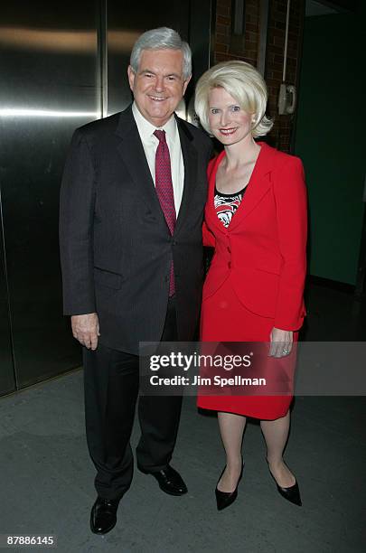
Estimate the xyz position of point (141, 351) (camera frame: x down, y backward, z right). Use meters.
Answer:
(0.31, -2.02, -0.17)

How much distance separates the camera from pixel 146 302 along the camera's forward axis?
1.97 metres

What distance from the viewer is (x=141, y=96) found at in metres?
1.89

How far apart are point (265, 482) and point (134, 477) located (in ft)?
2.11

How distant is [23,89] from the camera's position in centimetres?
278

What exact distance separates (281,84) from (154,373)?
10.1ft

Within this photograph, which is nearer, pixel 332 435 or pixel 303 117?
pixel 332 435

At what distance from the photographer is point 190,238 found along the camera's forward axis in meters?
2.00

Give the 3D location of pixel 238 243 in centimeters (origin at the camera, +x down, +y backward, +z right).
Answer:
(-13, -200, 22)

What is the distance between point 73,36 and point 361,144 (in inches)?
129

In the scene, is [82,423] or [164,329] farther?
[82,423]

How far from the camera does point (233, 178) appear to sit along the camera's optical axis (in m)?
2.04

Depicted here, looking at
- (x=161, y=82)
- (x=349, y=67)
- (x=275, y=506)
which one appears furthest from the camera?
(x=349, y=67)

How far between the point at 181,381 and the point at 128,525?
656mm

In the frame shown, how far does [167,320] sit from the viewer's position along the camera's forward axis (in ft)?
6.79

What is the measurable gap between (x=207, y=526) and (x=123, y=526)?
36 centimetres

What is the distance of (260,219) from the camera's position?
193cm

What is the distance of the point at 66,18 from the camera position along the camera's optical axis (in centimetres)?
288

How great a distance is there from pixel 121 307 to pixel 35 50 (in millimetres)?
1715

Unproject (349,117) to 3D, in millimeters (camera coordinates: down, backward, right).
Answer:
(-1648, -5105, 1718)

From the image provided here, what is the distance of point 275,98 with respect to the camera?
4320 mm

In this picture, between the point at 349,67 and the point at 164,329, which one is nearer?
the point at 164,329

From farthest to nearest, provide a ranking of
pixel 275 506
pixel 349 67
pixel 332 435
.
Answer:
pixel 349 67 > pixel 332 435 > pixel 275 506
